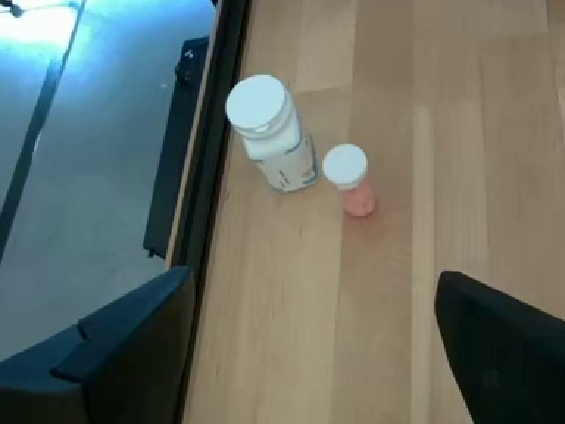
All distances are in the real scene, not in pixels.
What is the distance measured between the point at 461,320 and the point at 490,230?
23.0 centimetres

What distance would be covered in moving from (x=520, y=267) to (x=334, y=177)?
0.410ft

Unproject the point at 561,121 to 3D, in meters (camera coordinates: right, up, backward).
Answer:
(0.183, 0.060, -0.314)

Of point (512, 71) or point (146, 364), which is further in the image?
point (512, 71)

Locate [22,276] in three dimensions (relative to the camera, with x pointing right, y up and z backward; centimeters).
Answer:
(-82.7, -20.4, -149.4)

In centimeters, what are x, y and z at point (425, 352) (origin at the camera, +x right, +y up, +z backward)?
(8.6, -8.4, -28.7)

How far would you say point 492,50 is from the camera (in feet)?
1.147

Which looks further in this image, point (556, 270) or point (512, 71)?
point (512, 71)

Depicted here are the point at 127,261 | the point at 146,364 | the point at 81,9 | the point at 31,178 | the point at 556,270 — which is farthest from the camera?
the point at 81,9

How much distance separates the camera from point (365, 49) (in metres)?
0.385

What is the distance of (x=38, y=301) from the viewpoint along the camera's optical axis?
4.713 feet

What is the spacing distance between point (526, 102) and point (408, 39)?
104mm

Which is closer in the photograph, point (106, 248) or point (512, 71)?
point (512, 71)

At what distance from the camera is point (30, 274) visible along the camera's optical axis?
1487 millimetres

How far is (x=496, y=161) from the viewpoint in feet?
1.042

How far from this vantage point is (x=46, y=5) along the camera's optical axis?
6.721 ft

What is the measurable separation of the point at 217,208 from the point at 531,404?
0.312m

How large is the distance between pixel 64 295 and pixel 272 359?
50.61 inches

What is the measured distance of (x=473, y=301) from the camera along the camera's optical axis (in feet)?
0.290

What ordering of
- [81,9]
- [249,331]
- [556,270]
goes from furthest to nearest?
[81,9], [249,331], [556,270]

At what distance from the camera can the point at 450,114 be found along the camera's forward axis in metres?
0.341

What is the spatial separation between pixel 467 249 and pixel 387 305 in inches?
2.41

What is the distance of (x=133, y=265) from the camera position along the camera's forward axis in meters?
1.373
